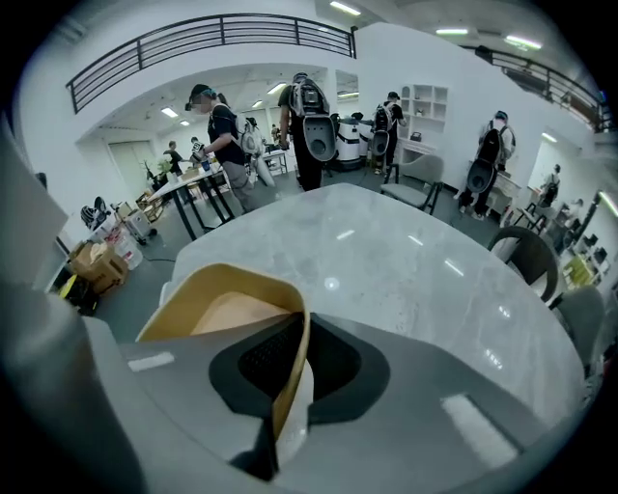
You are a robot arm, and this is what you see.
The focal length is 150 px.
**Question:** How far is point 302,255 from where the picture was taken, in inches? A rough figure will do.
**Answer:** Somewhere near 11 inches.

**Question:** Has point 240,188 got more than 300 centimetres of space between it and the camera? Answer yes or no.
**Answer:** No.

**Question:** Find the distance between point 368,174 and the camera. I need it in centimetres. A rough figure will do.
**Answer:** It's roughly 266 centimetres from the lens.

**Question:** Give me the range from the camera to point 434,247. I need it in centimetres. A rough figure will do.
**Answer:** 26 centimetres, roughly.

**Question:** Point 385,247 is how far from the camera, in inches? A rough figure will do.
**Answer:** It's 11 inches away.

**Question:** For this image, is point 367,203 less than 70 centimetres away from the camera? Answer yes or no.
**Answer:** Yes.

